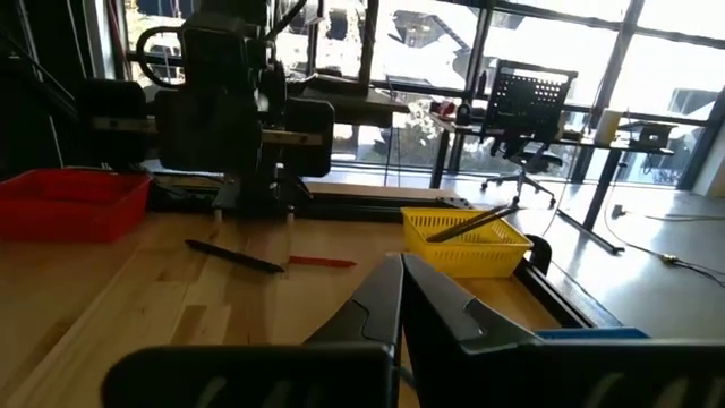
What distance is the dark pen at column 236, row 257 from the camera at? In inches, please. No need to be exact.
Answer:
18 in.
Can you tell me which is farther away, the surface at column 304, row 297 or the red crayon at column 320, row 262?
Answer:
The red crayon at column 320, row 262.
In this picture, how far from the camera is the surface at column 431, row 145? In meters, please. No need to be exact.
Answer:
3.54 m.
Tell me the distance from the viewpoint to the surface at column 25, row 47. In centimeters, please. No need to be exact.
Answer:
217 cm.
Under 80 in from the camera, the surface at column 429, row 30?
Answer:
No.
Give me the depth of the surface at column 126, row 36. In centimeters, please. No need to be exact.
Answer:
310 cm.
